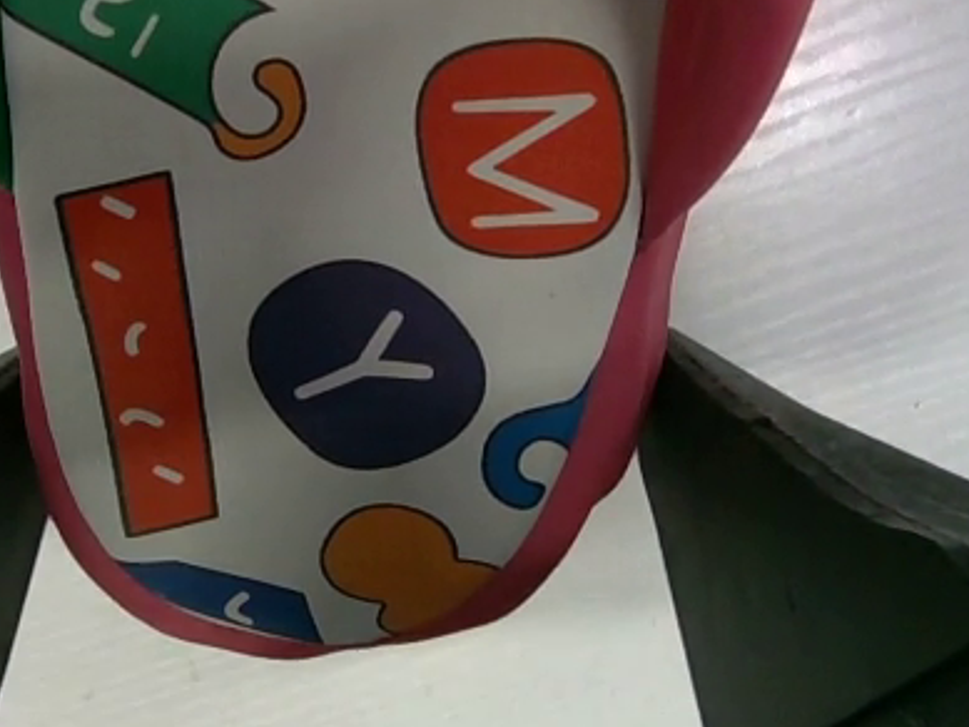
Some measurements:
**Question:** how far left or right do the fingers have to go to be in line with the flip-flop
[cm]
**Answer:** About 0.4 cm right.

**Question:** What is the distance between the camera and the flip-flop in cm?
**Answer:** Depth: 10.1 cm.

